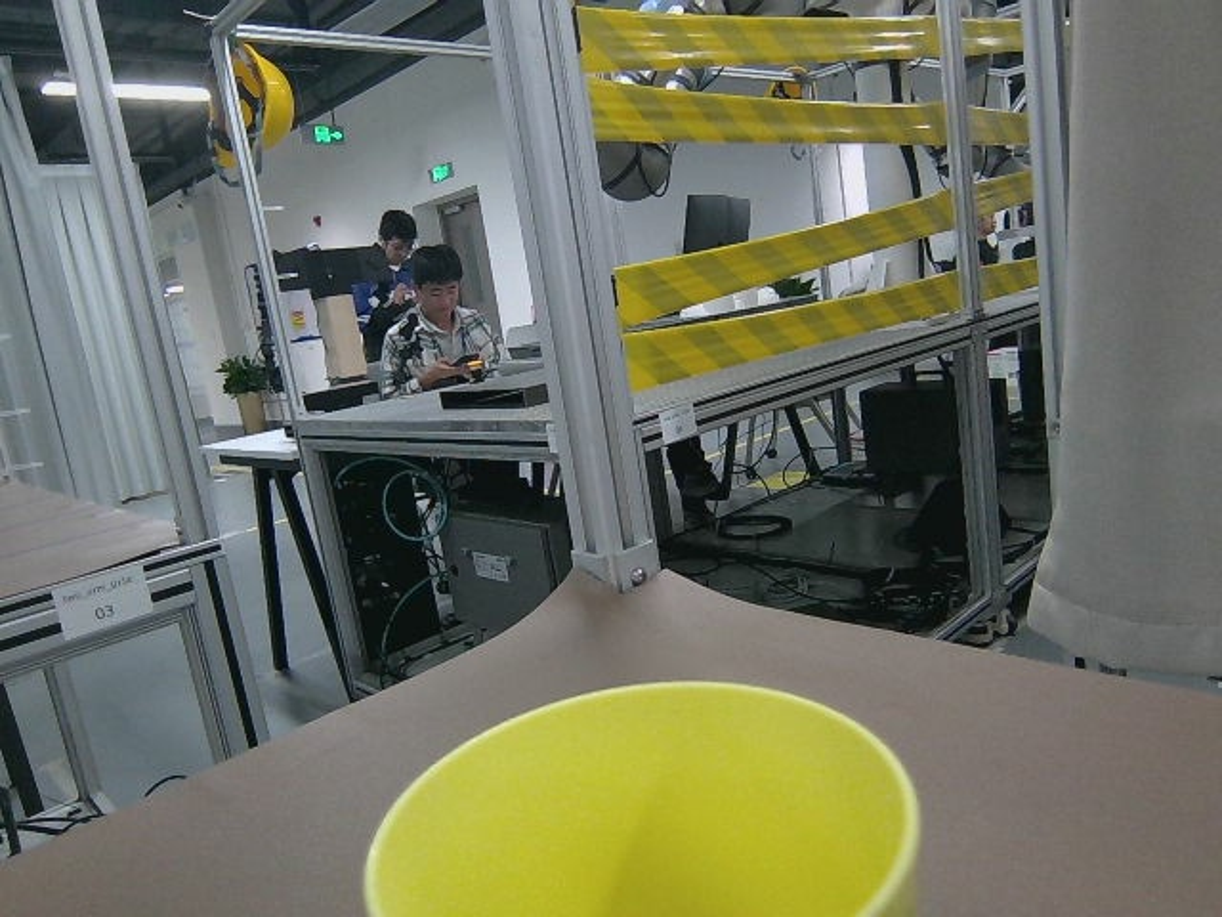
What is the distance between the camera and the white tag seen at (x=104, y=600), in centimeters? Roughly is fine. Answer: The camera is 86 centimeters from the white tag seen at (x=104, y=600).
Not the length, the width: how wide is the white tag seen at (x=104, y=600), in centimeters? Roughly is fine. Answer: Roughly 5 centimeters.
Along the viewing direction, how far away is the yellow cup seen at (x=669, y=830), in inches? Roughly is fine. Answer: The depth is 8 inches.
